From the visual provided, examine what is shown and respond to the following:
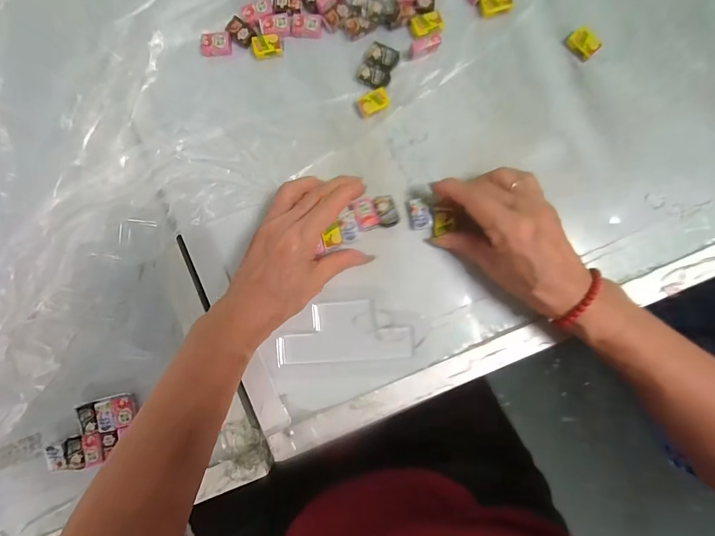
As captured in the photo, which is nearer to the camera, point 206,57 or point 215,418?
point 215,418

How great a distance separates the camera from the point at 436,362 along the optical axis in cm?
31.8

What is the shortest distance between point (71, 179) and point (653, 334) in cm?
45.6

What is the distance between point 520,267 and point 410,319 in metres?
0.102

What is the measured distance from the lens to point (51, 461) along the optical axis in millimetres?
329

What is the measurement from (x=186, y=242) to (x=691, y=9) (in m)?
0.488

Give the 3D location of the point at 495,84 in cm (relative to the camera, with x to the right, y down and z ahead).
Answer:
(12.2, -16.2, 32.8)

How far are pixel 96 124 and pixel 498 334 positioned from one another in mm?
385

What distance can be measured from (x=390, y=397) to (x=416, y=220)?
0.155 m

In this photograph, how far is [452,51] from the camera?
33.1 cm

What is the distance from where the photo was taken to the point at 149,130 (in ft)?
1.104

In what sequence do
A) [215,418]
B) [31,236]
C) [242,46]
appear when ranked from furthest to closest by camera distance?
[242,46], [31,236], [215,418]

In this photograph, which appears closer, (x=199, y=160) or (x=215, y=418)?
(x=215, y=418)

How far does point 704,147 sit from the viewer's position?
1.056 feet

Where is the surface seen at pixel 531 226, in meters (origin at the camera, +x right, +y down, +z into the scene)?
(0.121, -0.029, 0.258)

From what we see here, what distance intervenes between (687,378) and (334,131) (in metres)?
0.320

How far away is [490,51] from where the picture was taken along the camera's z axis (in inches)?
13.02

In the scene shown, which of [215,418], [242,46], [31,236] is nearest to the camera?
[215,418]

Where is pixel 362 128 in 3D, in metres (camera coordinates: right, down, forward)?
(0.005, -0.125, 0.332)

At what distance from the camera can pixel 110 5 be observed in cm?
33.7

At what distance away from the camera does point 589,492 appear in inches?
36.96

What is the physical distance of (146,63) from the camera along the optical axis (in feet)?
1.089
